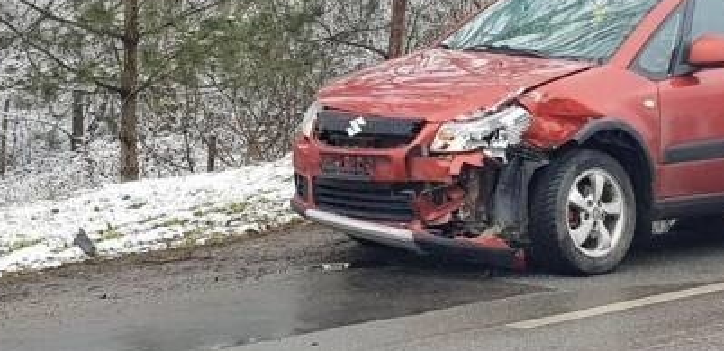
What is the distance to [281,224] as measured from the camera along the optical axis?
1060cm

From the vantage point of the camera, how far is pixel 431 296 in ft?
27.4

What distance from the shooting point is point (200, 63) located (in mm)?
17516

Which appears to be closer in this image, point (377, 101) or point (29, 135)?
point (377, 101)

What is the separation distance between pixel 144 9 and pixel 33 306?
9.20m

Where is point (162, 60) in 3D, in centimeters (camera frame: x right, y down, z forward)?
(-208, -121, 1755)

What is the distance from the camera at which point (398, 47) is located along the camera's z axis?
1886 centimetres

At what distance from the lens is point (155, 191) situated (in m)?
11.5

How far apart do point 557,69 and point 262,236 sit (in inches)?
97.0

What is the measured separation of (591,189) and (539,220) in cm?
36

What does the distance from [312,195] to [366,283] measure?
25.2 inches

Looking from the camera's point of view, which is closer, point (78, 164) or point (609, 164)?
point (609, 164)

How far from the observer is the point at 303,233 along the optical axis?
407 inches

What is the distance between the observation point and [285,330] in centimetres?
766

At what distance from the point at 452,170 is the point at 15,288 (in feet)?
8.03

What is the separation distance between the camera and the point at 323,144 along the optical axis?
8926mm

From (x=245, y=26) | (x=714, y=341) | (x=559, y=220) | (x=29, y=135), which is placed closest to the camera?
(x=714, y=341)

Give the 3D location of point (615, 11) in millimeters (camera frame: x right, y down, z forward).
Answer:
(1427, -925, 9243)

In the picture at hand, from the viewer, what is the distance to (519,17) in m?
9.81

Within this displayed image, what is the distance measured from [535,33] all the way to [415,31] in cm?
1468

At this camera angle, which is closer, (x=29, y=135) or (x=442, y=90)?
(x=442, y=90)

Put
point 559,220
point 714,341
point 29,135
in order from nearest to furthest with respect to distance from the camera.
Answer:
1. point 714,341
2. point 559,220
3. point 29,135

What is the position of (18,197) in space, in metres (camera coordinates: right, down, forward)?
(-5.79, 0.36, 28.55)
